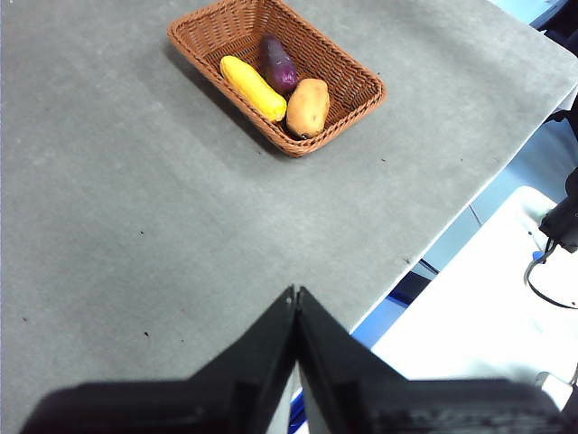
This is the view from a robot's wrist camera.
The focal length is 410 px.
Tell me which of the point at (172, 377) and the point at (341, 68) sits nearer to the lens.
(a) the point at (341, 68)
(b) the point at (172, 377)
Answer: b
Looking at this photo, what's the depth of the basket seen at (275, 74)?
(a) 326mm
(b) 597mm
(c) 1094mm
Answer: b
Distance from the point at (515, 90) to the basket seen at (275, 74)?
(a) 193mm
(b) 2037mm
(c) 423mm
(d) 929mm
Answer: c
